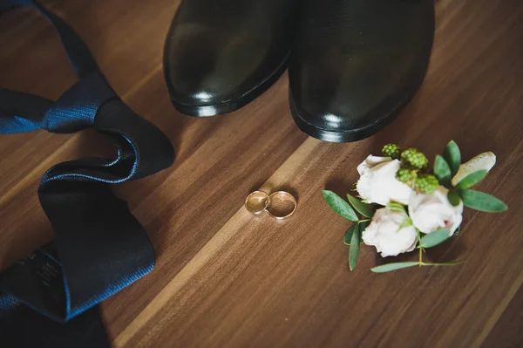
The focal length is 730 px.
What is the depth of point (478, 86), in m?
0.631
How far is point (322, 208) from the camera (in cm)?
58.4
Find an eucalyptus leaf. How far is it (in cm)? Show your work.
Position in the image: (482, 201)
Edge pixels: (461, 195), (507, 208)
Size in pixels = √((507 − 461)² + (208 − 195)²) = 48 px
Real size ≈ 3.4 cm
Distance = focal length × real size ÷ size in pixels = 730 × 3.4 ÷ 48 = 51.7 cm
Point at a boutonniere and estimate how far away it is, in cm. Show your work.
Position in the image: (412, 202)
Edge pixels: (346, 232), (494, 162)
Size in pixels = √((494 − 346)² + (232 − 162)²) = 164 px
Real size ≈ 11.7 cm
Distance = focal length × real size ÷ size in pixels = 730 × 11.7 ÷ 164 = 52.1 cm
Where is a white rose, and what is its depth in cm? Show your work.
Position in the image: (382, 181)
Edge pixels: (360, 164), (407, 202)
Size in pixels = √((407 − 360)² + (202 − 164)²) = 60 px
Real size ≈ 4.3 cm
Distance = focal length × real size ÷ size in pixels = 730 × 4.3 ÷ 60 = 52.3 cm
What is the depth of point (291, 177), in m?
0.604
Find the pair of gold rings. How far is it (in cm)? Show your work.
Position in the image: (271, 204)
Edge pixels: (245, 201), (295, 206)
Size in pixels = √((295 − 245)² + (206 − 201)²) = 50 px
Real size ≈ 4.1 cm
Distance = focal length × real size ÷ size in pixels = 730 × 4.1 ÷ 50 = 59.9 cm
